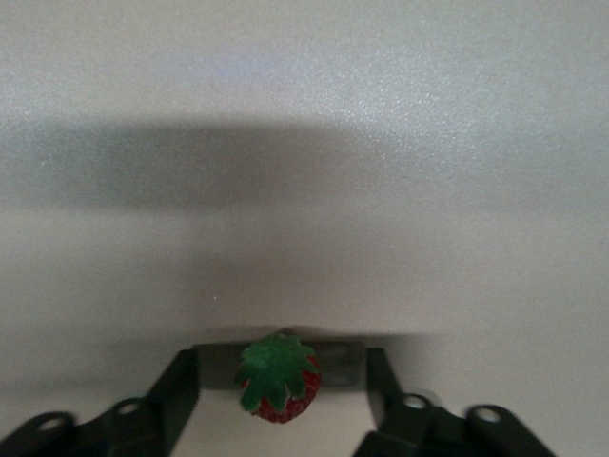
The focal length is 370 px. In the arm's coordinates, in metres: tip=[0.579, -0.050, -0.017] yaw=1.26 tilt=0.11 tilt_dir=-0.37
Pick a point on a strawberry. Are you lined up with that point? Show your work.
Strawberry: pixel (278, 376)
Going straight down, the gripper lands at: (282, 364)
Gap right in the picture ≈ 0.000 m
Gap up in the picture ≈ 0.015 m (measured parallel to the ground, though from here the point appears below the landing spot)
Picture right, in the arm's axes = (cos(yaw), sin(yaw)) = (cos(1.26), sin(1.26)) = (0.306, 0.952)
Picture up, in the arm's axes = (-sin(yaw), cos(yaw)) = (-0.952, 0.306)
Move = gap right × picture right + gap up × picture up = 0.000 × (0.306, 0.952) + 0.015 × (-0.952, 0.306) = (-0.014, 0.005) m
Goal = tip + move = (0.579, -0.050) + (-0.014, 0.005) = (0.565, -0.045) m
Distance to move = √((-0.014)² + 0.005²) = 0.015 m
Lined up (within 0.02 m)? 0.015 < 0.02, so yes
